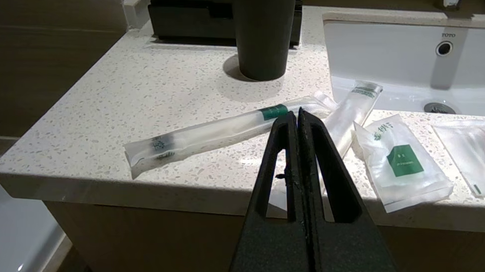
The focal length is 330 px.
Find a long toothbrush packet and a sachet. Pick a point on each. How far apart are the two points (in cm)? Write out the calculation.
Long toothbrush packet: pixel (222, 136), depth ≈ 32.2 cm
Sachet: pixel (402, 162), depth ≈ 28.6 cm
Gap across the image ≈ 16.5 cm
Depth gap = 32.2 - 28.6 = 3.6 cm
Total distance = √(gap across the image² + depth gap²) = √(16.5² + 3.6²) = 16.9 cm
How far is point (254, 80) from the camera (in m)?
0.410
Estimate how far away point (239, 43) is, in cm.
38.6
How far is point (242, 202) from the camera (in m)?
0.287
